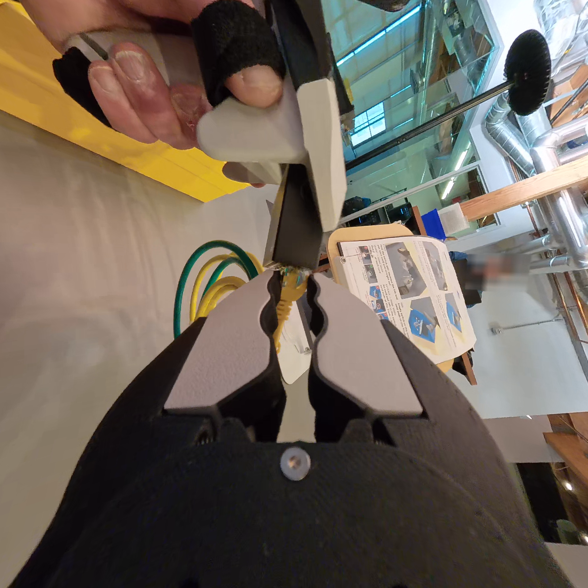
The camera sees pixel 344,422 at a depth of 7.0 cm.
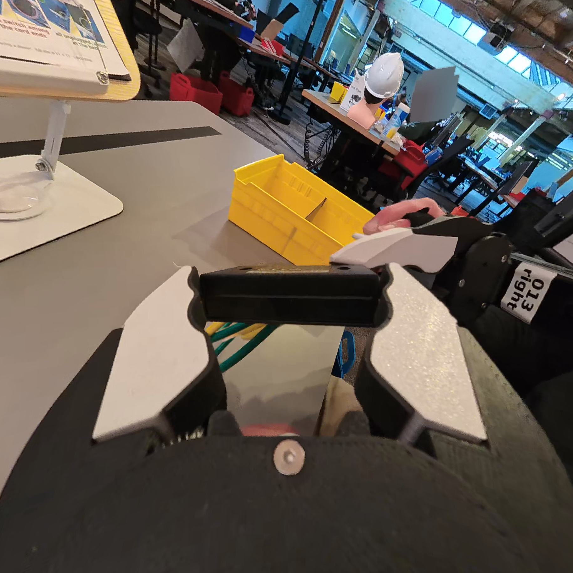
The camera sees pixel 232,63 at a depth of 292.1 cm.
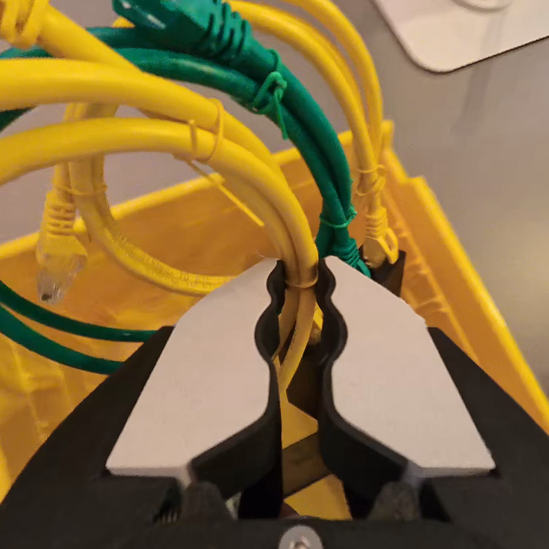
The camera sees pixel 433,408 at a depth of 6.9 cm.
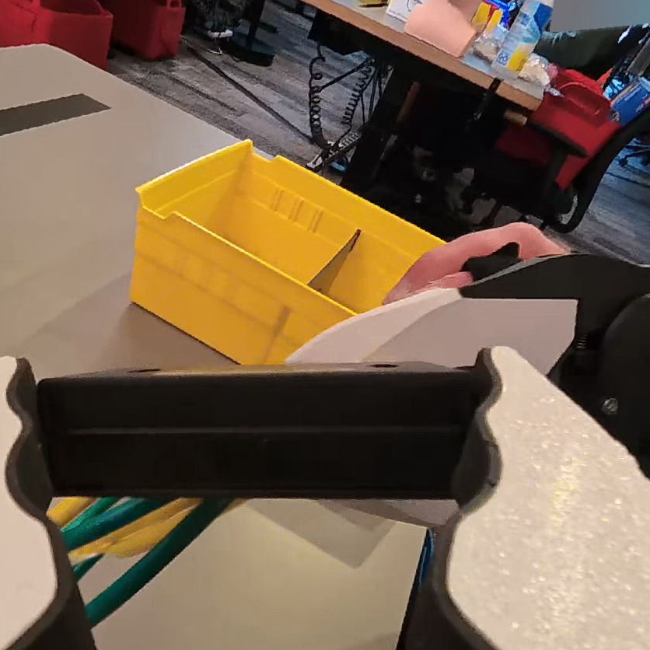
The camera sees pixel 347,66 at a depth of 478.9 cm.
